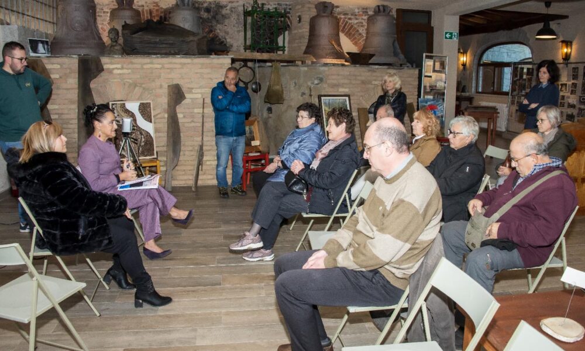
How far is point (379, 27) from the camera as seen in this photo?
32.3 ft

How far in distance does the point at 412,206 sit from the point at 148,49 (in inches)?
218

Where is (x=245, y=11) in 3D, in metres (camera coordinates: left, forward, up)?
(1.00, 10.48, 3.51)

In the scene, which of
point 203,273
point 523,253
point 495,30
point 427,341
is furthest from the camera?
point 495,30

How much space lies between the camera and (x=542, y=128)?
14.0 feet

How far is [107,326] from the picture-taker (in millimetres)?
3172

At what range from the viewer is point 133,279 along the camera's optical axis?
338cm

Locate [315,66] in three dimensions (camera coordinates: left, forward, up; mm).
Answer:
(-371, 8031, 1787)

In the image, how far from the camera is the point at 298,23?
35.0ft

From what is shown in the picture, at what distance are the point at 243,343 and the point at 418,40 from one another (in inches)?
346

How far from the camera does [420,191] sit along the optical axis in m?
2.25

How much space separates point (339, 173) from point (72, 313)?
84.2 inches

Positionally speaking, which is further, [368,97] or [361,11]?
[361,11]

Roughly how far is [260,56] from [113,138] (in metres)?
2.97

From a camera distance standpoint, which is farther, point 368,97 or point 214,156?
point 368,97

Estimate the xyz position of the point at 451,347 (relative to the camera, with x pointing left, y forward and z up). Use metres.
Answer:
(-0.79, 2.42, -0.85)

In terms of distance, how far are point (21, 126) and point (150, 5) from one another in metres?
6.41

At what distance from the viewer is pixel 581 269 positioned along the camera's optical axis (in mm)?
4059

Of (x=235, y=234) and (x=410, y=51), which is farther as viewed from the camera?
(x=410, y=51)

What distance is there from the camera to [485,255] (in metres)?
2.85

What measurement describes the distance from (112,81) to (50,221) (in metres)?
4.01

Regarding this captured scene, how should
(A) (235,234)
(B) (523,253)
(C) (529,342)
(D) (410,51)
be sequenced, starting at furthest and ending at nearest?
(D) (410,51), (A) (235,234), (B) (523,253), (C) (529,342)

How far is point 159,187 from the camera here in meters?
4.14
